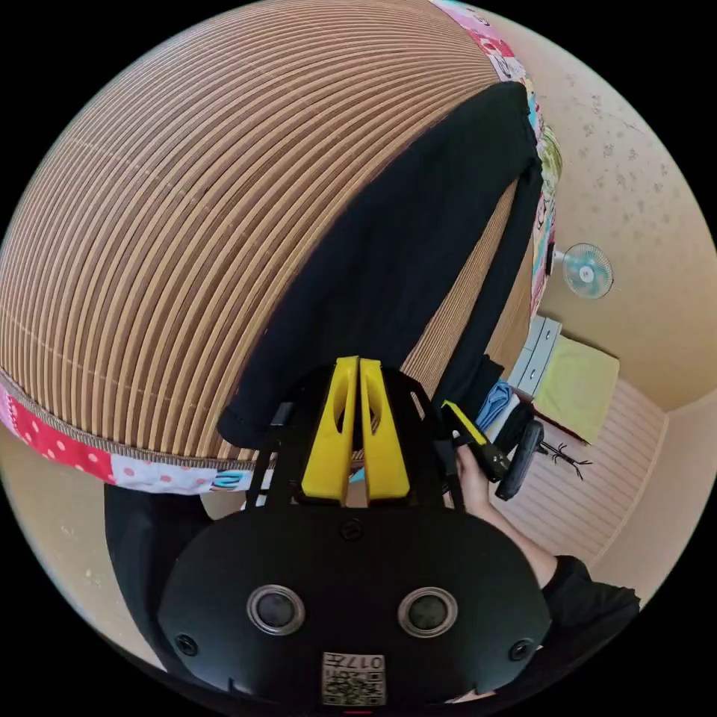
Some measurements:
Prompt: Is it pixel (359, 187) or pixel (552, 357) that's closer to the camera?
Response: pixel (359, 187)

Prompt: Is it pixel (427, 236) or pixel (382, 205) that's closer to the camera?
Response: pixel (382, 205)

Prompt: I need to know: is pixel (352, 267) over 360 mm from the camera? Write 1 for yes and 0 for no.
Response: 0

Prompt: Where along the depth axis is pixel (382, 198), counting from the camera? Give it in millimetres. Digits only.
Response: 171

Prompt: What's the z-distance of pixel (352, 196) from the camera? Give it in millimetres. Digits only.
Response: 173

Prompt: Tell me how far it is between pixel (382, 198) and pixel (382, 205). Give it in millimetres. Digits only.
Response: 7

